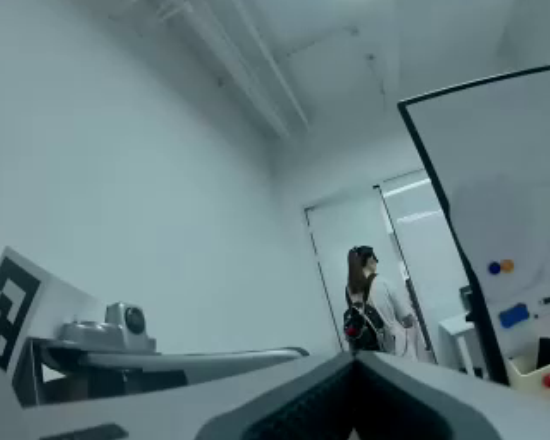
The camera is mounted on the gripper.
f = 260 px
(1) What's the distance to the surface at x=193, y=188 from the camera position? In feet, please.
Solution: 6.1 ft
(2) Find the distance between the surface at x=143, y=103 and the camera. In feet, please.
Solution: 5.3 ft
(3) Quick check: how far is the surface at x=158, y=162 from the surface at x=128, y=145? In feet, please.
Solution: 0.8 ft
(4) Guess how far the surface at x=282, y=48 is from the lens. In feet, please.
Solution: 7.9 ft
(5) Which is closest to the camera between the surface at x=287, y=67 and the surface at x=308, y=11?
Solution: The surface at x=308, y=11
